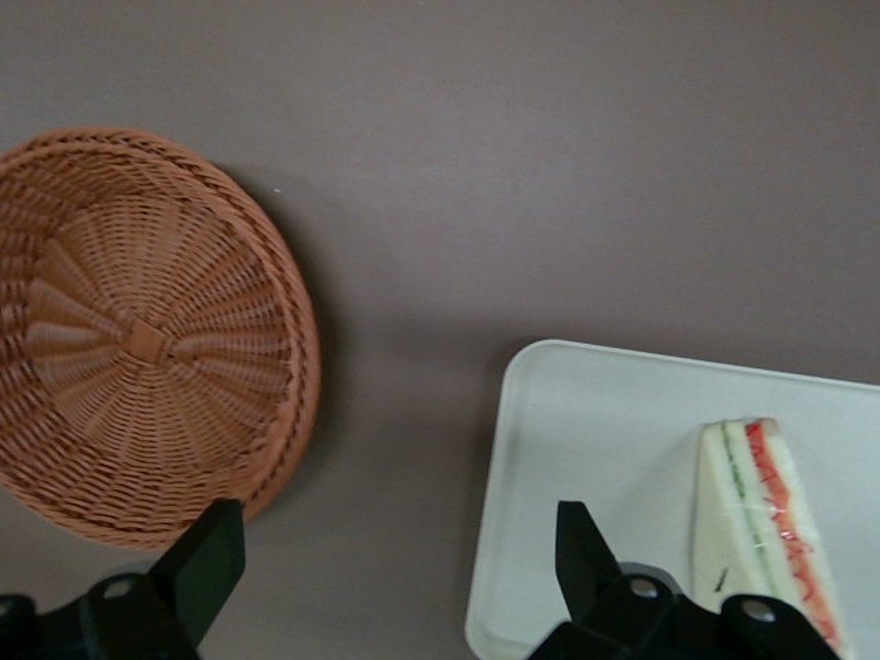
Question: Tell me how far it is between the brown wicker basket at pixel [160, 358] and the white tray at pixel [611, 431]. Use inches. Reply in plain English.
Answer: The distance is about 13.4 inches.

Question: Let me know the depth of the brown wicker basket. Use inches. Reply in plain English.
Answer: 15.8 inches.

